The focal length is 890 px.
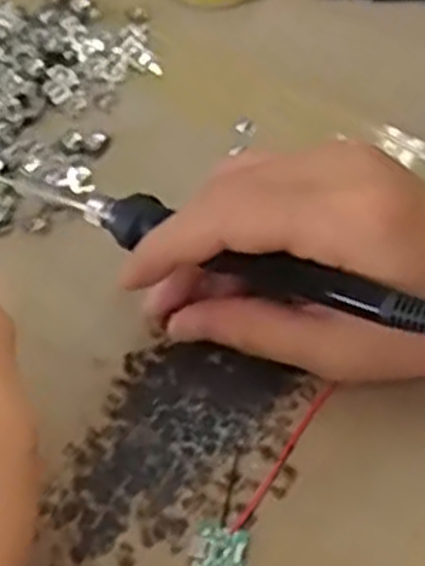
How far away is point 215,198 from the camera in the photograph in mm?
325

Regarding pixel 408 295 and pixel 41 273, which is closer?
pixel 408 295

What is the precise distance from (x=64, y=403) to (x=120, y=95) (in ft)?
0.515

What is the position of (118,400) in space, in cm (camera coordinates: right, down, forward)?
(-3.7, 4.6, 34.9)

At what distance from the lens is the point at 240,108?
42.6 cm

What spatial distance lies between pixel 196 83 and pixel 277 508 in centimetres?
21.1

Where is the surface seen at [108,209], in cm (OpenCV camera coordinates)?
(-4.1, -2.9, 34.8)

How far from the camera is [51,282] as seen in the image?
376 millimetres

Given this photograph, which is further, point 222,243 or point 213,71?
point 213,71

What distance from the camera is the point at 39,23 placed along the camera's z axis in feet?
1.454

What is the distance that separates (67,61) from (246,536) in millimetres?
241

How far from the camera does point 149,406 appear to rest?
1.142 ft

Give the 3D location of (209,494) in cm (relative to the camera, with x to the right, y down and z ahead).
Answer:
(-0.1, 7.8, 33.1)

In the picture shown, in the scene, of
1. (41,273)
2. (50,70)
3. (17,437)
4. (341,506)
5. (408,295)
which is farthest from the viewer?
(50,70)

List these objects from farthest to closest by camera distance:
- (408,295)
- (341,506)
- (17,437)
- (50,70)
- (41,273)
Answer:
(50,70) → (41,273) → (341,506) → (408,295) → (17,437)

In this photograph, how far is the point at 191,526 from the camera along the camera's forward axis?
0.324 metres

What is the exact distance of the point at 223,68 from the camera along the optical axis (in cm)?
43.8

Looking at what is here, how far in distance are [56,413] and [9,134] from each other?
0.138m

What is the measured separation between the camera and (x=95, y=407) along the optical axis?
1.141ft

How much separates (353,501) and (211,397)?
6.7 centimetres

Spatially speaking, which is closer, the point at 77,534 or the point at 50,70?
the point at 77,534

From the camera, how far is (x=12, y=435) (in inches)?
9.69

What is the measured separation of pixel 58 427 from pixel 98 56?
0.622 ft
